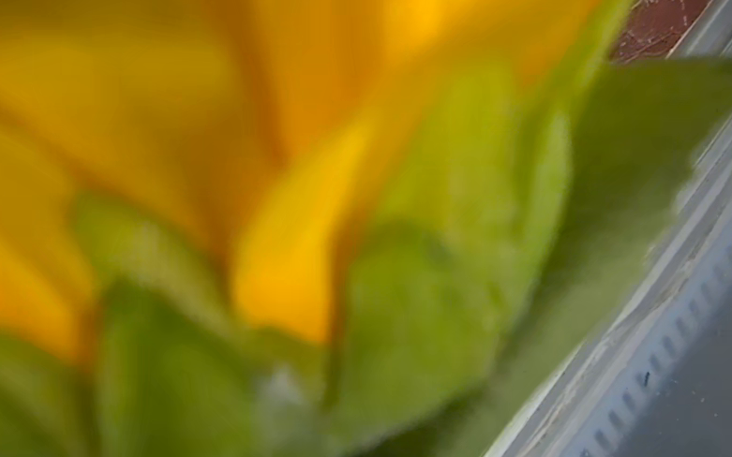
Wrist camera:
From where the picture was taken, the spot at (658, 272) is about 33 centimetres away.
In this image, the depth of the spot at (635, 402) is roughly 35 centimetres.
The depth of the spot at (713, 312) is 36 centimetres.
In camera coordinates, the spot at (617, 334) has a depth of 32 centimetres.
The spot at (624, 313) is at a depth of 32 centimetres.
